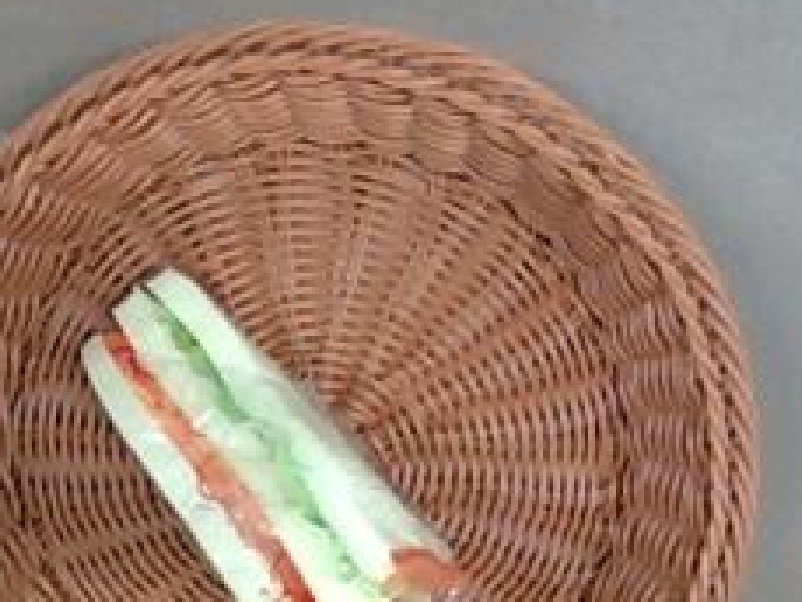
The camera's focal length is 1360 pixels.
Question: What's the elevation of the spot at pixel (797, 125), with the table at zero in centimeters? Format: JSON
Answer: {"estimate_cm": 0.0}

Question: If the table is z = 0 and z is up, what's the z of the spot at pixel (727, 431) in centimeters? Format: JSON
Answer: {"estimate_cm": 5.8}

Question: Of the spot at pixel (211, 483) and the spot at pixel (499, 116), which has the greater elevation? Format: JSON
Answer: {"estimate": "spot at pixel (211, 483)"}

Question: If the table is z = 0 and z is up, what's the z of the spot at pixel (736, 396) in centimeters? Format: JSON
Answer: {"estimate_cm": 5.8}

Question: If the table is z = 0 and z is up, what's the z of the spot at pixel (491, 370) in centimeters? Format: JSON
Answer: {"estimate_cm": 1.7}

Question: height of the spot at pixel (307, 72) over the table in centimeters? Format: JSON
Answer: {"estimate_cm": 5.4}

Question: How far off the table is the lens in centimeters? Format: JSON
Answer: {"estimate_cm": 48.8}

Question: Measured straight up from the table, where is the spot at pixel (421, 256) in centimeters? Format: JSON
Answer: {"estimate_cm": 1.6}

